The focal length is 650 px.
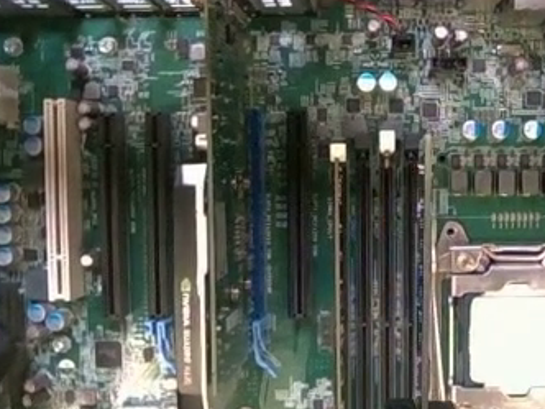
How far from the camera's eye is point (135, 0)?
0.916 feet

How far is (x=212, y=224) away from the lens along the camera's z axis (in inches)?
8.75

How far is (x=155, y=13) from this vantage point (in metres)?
0.294

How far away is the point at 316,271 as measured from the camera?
0.944 feet

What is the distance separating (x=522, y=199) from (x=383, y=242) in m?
0.065

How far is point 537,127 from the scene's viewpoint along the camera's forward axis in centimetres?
26.4

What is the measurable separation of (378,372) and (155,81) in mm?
162

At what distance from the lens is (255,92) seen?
0.954 ft

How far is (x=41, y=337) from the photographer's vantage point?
0.301 metres

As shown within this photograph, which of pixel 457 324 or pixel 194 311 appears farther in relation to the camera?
pixel 457 324

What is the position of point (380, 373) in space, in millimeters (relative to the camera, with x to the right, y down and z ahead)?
(48, 75, 281)

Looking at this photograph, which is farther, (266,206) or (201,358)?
(266,206)

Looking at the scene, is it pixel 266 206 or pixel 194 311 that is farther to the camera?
pixel 266 206

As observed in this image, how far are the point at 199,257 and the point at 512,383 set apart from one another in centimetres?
15.0

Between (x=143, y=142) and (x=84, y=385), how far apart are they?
0.370ft

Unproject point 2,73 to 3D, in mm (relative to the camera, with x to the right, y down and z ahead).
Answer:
(-112, -55, 292)

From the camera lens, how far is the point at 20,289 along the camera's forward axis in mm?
299

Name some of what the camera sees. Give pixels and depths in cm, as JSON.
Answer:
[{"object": "processor socket", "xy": [517, 340], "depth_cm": 26.8}]
